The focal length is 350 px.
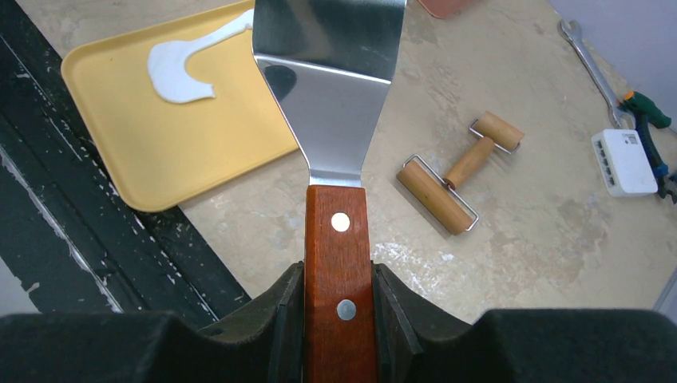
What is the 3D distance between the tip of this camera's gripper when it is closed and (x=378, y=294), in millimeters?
47

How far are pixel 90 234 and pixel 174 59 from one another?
0.738 feet

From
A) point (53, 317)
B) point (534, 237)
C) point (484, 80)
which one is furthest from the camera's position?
point (484, 80)

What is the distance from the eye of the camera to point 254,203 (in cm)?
39.5

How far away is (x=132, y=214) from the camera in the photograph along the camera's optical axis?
361 millimetres

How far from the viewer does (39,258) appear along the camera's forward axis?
1.069 ft

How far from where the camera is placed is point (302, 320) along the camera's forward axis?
0.10 m

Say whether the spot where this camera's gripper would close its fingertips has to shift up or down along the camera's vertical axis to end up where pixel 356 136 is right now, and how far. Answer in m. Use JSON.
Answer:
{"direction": "up", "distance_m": 0.053}

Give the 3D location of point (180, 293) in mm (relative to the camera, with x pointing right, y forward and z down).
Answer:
(-166, 348, 98)

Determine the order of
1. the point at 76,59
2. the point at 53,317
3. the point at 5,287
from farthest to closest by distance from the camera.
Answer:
1. the point at 76,59
2. the point at 5,287
3. the point at 53,317

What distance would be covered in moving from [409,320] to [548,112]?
576 mm

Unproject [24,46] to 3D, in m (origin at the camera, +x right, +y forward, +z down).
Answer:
(-0.366, 0.392, -0.171)

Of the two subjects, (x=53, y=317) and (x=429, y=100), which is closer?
(x=53, y=317)

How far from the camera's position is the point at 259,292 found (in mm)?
368

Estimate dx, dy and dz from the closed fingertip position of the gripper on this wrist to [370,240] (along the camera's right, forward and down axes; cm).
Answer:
(3.2, 26.4, 2.6)

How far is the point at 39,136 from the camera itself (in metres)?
0.36

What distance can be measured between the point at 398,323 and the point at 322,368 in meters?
0.04

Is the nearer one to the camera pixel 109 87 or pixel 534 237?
pixel 109 87

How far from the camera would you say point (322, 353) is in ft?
0.34

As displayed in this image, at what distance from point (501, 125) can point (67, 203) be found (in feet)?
1.69

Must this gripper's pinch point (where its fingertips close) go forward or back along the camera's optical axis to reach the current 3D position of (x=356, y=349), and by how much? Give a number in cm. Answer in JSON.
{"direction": "back", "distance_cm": 4.3}

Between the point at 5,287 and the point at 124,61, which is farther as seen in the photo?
the point at 124,61

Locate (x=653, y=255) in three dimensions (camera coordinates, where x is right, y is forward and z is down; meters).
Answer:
(0.449, 0.499, 0.087)

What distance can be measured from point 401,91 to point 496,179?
18.0cm

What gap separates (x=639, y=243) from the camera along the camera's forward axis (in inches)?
19.68

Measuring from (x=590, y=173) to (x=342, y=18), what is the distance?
0.52m

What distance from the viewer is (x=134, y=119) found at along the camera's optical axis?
391 millimetres
